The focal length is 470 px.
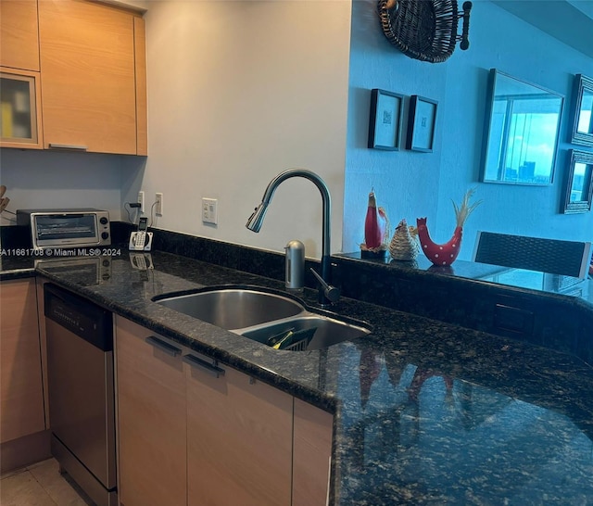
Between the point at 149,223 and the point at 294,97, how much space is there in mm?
1215

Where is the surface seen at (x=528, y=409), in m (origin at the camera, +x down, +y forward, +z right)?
(0.28, 0.85, 0.42)

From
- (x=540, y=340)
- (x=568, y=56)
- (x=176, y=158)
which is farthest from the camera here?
(x=568, y=56)

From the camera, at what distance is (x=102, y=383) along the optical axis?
163 centimetres

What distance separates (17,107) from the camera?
85.2 inches

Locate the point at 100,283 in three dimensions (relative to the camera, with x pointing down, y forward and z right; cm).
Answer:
(11, 175, -72)

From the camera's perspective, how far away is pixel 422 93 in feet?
6.21

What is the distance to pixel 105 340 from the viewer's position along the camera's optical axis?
1591mm

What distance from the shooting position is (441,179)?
2.40 metres

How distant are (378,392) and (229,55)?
165cm

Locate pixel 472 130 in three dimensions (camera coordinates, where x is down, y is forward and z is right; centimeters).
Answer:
(-65, 253, 93)

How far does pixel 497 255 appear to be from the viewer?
2.23 meters

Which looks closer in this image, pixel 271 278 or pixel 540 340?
pixel 540 340

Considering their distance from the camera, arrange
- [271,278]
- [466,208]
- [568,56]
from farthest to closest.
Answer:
1. [568,56]
2. [271,278]
3. [466,208]

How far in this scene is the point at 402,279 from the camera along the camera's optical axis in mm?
1474

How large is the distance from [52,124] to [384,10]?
5.23ft

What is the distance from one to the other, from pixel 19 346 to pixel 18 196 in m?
0.85

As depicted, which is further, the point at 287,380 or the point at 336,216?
the point at 336,216

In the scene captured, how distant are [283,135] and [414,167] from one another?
0.55 metres

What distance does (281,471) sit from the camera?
1.02m

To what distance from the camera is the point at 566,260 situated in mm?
2008

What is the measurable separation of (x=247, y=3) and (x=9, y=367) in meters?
1.78

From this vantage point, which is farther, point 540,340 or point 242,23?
point 242,23
